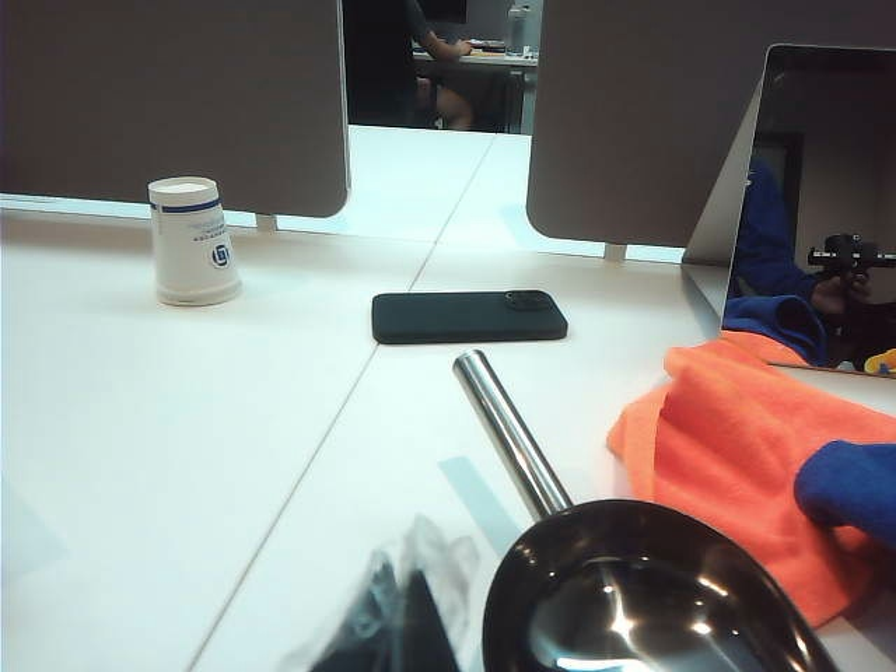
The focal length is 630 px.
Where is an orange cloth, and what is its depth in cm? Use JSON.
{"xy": [714, 447], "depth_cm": 36.1}
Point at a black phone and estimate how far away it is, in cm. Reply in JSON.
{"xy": [518, 314], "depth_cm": 54.3}
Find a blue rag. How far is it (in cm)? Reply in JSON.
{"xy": [781, 318], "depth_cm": 49.6}
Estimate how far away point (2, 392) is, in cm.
42.8
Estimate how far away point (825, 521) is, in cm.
29.8
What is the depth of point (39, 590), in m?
0.286
